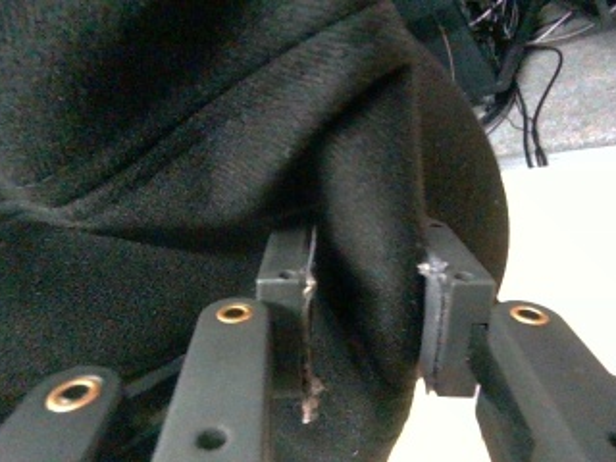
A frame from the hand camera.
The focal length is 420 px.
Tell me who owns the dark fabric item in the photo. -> I can't tell who owns it from the photo.
distance from camera to the spot at pixel 557,283 in millimetres? -> Approximately 370 millimetres.
Work out which of the spot at pixel 539,162 and the spot at pixel 530,70 is closer to the camera. -> I'd say the spot at pixel 539,162.
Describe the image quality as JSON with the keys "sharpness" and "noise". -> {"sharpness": "slightly soft", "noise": "grainy in the dark areas"}
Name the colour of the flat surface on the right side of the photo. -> White
How far is the spot at pixel 611,330 from where the picture was taken in millimetres? -> Estimated at 317 millimetres.
At what distance from the camera does the spot located at 101,145 appear in millimetres? -> The spot located at 101,145 sits about 100 millimetres away.
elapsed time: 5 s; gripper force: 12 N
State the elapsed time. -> The elapsed time is 5 seconds.
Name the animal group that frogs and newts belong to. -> Amphibians
